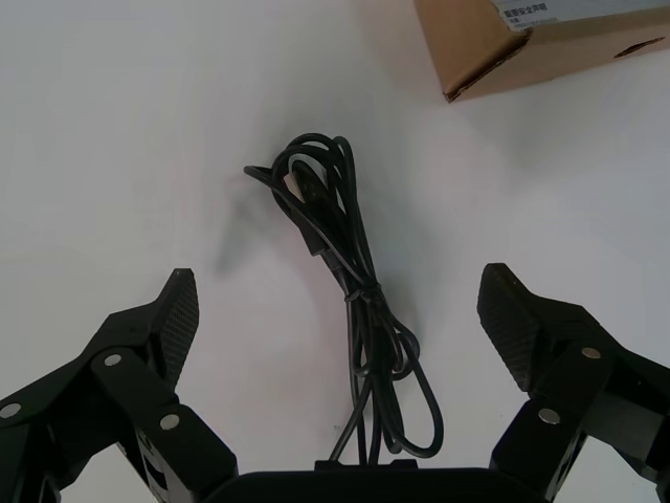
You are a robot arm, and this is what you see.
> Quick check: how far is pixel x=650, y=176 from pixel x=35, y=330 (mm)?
294 millimeters
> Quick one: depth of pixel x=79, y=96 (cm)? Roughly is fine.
17 centimeters
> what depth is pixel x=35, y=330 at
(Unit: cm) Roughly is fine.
16 centimeters
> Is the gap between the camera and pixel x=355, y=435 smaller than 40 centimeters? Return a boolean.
true
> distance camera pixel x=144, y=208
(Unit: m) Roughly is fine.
0.17 meters
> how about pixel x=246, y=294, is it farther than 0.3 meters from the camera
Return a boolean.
false
